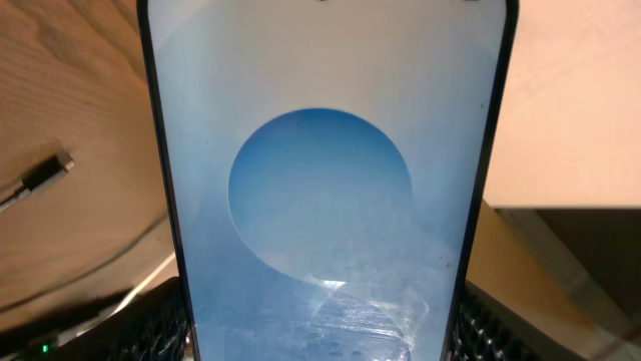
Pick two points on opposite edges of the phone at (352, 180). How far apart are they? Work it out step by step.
Real size: about 7.1 cm
Edge pixels: (165, 180), (484, 180)
Size in the image = 484 - 165 = 319 px
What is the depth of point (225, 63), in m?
0.064
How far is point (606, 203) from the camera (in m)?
0.472
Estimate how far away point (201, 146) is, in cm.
6.9
